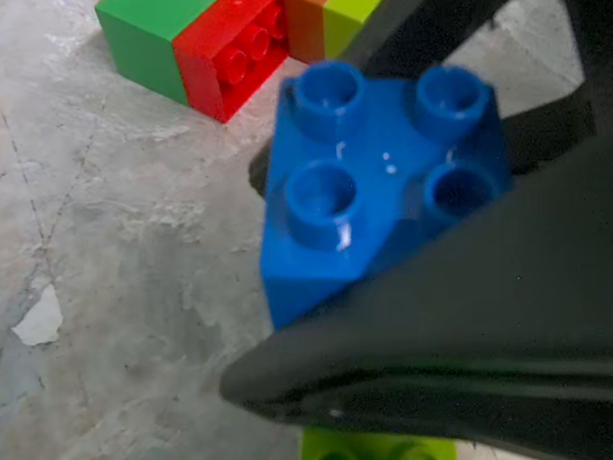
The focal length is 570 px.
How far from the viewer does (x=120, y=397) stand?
18.4 centimetres

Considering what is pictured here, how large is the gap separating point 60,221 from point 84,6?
4.86 inches

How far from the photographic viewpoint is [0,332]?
0.657 ft

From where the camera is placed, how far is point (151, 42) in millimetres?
237

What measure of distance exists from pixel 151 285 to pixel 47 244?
0.043 meters

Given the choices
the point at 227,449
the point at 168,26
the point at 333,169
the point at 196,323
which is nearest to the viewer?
the point at 333,169

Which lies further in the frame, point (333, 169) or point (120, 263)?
point (120, 263)

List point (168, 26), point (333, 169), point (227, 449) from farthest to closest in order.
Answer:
point (168, 26)
point (227, 449)
point (333, 169)

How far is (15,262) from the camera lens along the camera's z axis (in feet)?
0.706

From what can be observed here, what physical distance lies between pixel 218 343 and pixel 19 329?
65 millimetres

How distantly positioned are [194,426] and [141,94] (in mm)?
142

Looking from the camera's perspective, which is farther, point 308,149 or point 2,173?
point 2,173

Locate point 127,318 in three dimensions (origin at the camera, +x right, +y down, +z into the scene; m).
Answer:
(-0.058, 0.028, 0.199)

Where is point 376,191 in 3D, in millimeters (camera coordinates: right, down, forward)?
(9, -4, 71)

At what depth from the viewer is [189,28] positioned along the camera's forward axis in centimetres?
23.3

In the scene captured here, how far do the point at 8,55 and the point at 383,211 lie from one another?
262mm

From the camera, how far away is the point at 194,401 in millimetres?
180

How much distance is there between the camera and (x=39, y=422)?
18.2 cm

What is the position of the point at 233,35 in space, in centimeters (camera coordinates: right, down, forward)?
(-2.7, -7.1, 23.1)

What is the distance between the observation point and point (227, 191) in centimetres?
22.6

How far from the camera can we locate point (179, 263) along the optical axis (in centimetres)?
21.0

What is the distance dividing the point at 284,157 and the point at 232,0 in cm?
18.7
